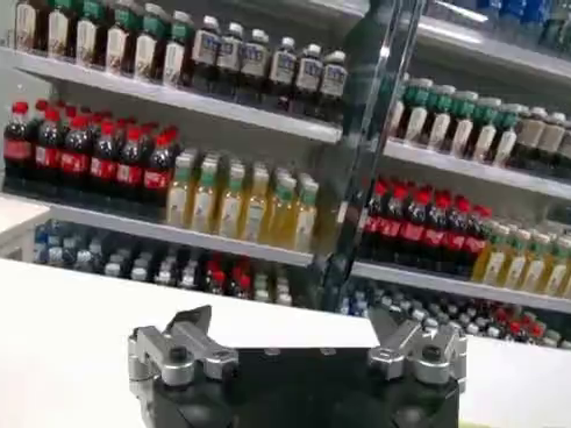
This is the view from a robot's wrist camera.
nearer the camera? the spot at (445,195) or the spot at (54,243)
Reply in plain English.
the spot at (54,243)

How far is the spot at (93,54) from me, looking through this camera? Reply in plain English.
Maybe 970 millimetres.

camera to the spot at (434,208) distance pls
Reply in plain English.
Around 1171 millimetres.

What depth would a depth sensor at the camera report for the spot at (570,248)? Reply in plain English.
The depth is 1241 millimetres.

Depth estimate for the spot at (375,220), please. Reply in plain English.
Roughly 1135 millimetres.

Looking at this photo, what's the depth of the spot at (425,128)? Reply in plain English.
It's about 1158 millimetres away.

